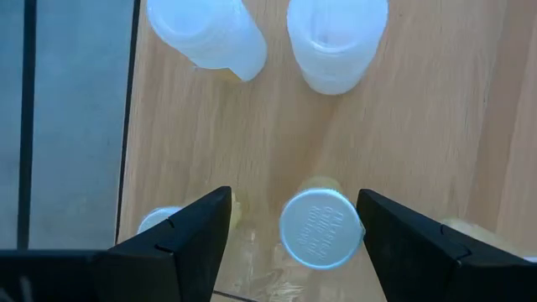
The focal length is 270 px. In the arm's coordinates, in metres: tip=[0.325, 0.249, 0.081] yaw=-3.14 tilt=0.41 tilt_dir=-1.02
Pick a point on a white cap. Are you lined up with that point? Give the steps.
White cap: pixel (319, 228)
Going straight down, the gripper lands at: (295, 200)
Offset right in the image ≈ 0.010 m
Offset up in the image ≈ -0.006 m
Image right, in the arm's axes = (cos(yaw), sin(yaw)) = (cos(-3.14), sin(-3.14)) = (-1.000, -0.002)
Image up, in the arm's axes = (-sin(yaw), cos(yaw)) = (0.002, -1.000)
Move = offset right × image right + offset up × image up = 0.010 × (-1.000, -0.002) + (-0.006) × (0.002, -1.000) = (-0.010, 0.006) m
New position = tip + move = (0.325, 0.249) + (-0.010, 0.006) = (0.315, 0.255) m
Distance to move = √((-0.010)² + 0.006²) = 0.012 m
Lined up (within 0.02 m)? 0.012 < 0.02, so yes
